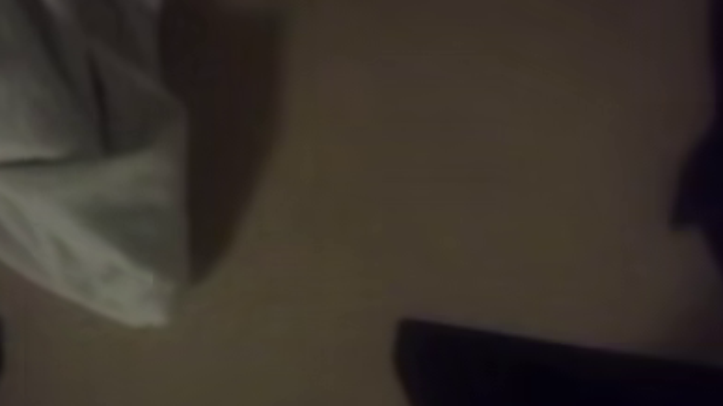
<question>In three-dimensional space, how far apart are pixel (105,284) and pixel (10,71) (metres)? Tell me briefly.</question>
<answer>Between pixel (105,284) and pixel (10,71), the distance is 0.081 m.</answer>
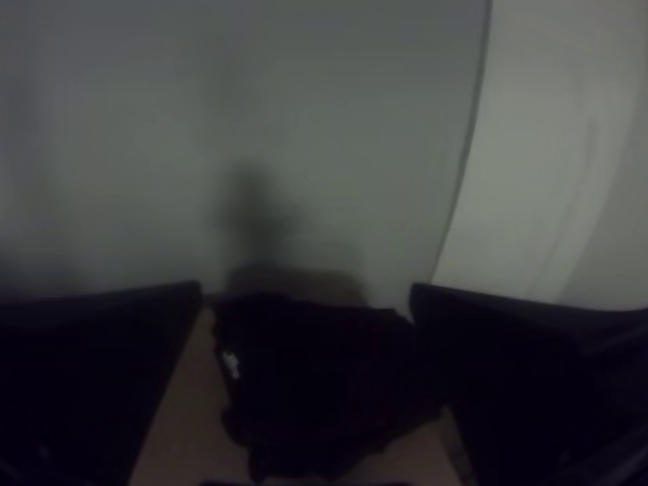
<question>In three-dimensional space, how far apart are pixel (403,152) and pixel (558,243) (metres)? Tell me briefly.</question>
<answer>Between pixel (403,152) and pixel (558,243), the distance is 0.935 m.</answer>
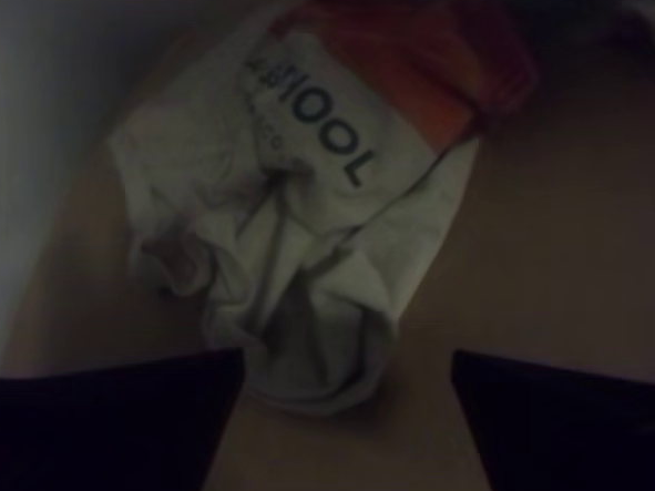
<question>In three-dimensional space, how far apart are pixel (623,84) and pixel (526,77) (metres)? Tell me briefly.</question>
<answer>Between pixel (623,84) and pixel (526,77), the distance is 0.075 m.</answer>
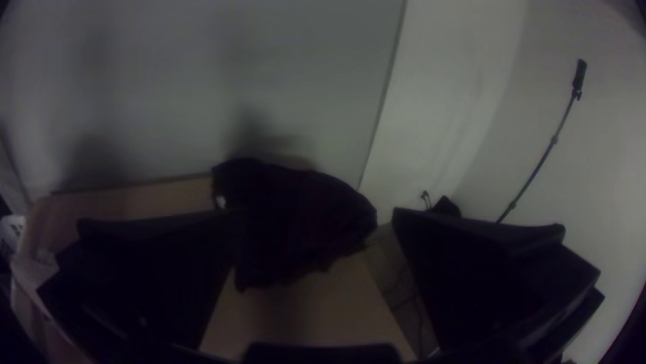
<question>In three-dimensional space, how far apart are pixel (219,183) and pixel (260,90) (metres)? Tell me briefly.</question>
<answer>Between pixel (219,183) and pixel (260,90), the distance is 0.338 m.</answer>
